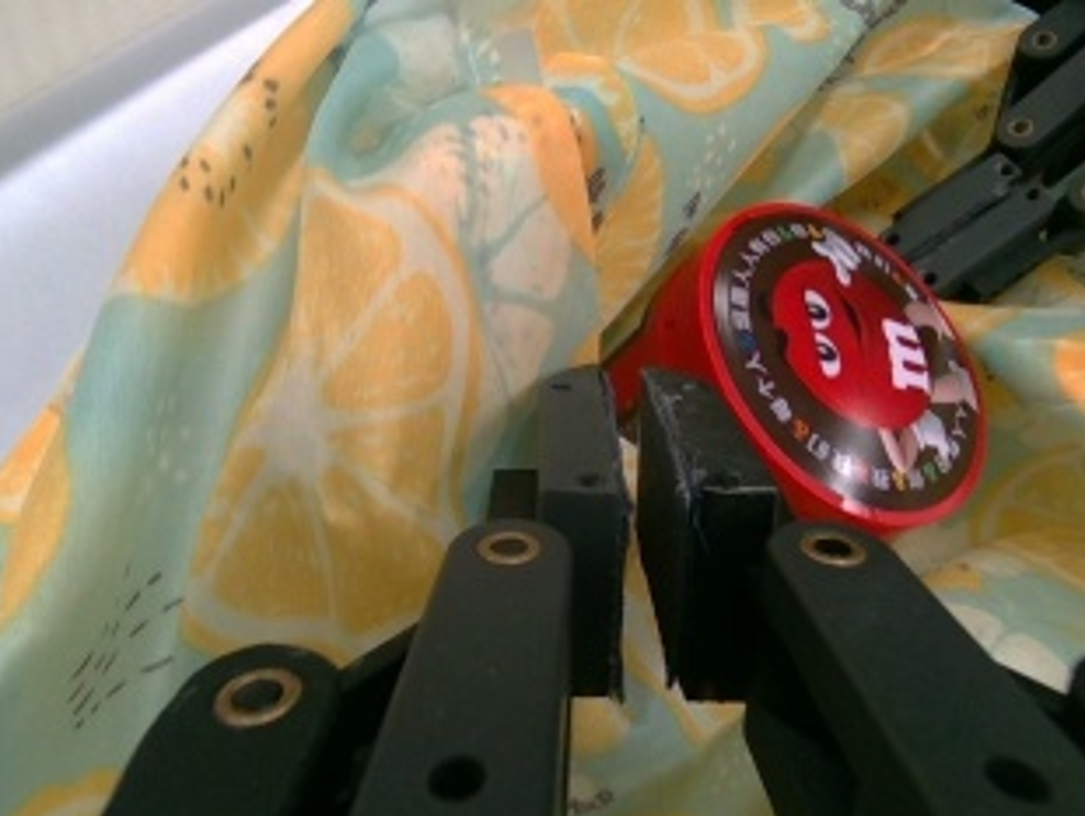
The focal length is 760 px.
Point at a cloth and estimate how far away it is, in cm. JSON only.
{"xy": [306, 481], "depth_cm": 9.4}
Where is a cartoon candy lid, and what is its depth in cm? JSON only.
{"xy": [796, 313], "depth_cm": 12.9}
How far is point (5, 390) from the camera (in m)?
0.15
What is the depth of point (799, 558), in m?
0.07
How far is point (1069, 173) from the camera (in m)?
0.18
